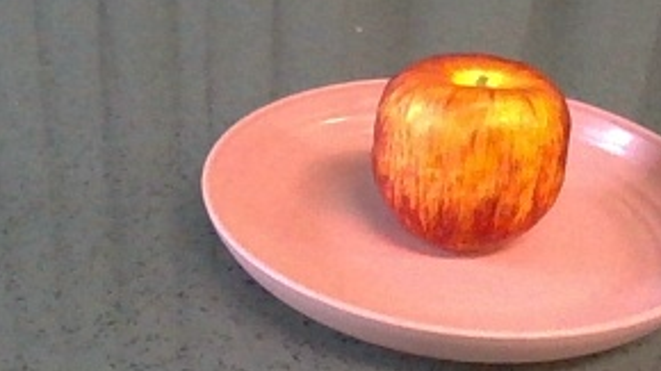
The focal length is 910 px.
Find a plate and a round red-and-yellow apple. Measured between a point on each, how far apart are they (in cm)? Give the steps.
Plate: pixel (634, 242), depth ≈ 33.2 cm
Round red-and-yellow apple: pixel (472, 128), depth ≈ 29.3 cm
Offset in the image plane ≈ 7.8 cm
Depth offset = 33.2 - 29.3 = 3.9 cm
Distance = √(offset in the image plane² + depth offset²) = √(7.8² + 3.9²) = 8.7 cm
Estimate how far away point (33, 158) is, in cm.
41.5
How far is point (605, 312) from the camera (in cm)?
29.9
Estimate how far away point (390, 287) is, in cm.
31.5
